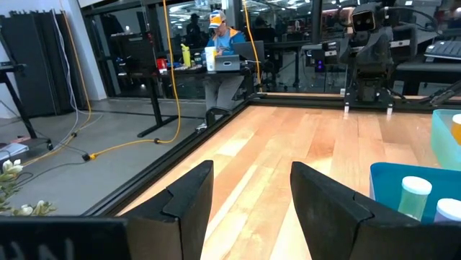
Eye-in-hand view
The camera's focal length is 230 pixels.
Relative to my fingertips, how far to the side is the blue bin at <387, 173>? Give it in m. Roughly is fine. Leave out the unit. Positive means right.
0.19
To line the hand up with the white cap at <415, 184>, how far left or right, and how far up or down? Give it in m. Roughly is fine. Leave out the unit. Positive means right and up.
(0.19, -0.08)
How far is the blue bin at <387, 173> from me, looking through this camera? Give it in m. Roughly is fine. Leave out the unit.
0.30
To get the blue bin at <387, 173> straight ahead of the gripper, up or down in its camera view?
down
